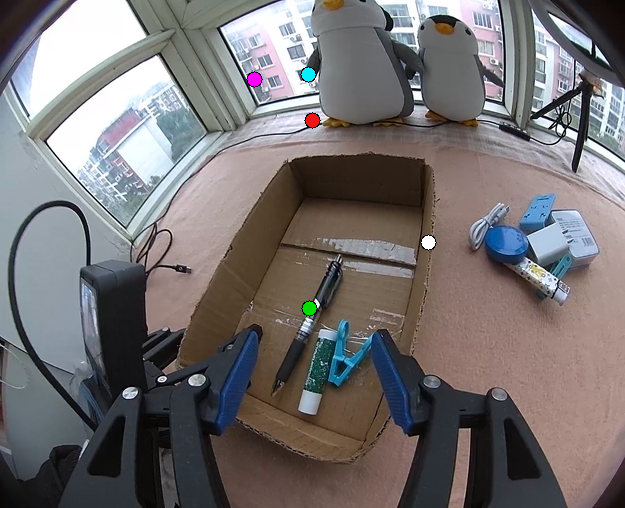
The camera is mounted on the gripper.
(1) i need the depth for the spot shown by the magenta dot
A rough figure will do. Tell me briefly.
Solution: Looks like 493 mm.
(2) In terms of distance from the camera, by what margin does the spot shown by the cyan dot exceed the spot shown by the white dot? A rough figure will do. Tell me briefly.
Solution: About 188 mm.
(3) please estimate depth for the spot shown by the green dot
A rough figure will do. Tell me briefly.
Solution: Looks like 230 mm.
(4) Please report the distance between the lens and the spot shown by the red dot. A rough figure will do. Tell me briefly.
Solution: Its depth is about 458 mm.
